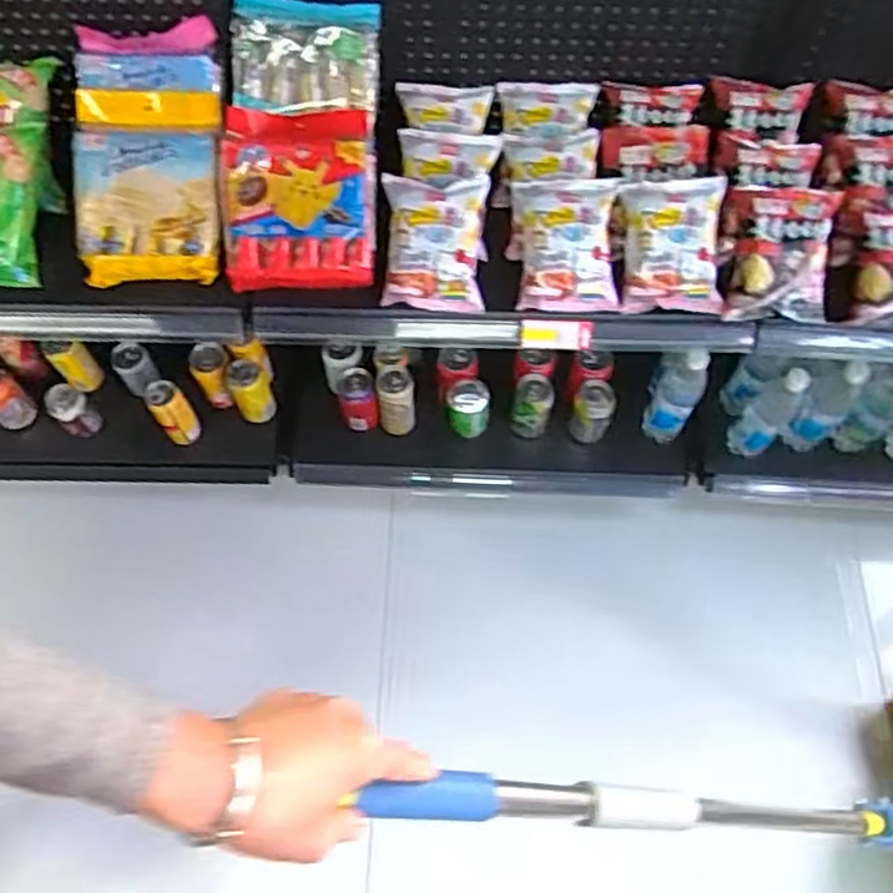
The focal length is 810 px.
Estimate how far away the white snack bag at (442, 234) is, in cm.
107.9
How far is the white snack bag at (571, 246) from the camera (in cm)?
108.4
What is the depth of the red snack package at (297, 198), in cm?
108.3
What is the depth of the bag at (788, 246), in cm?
108.7
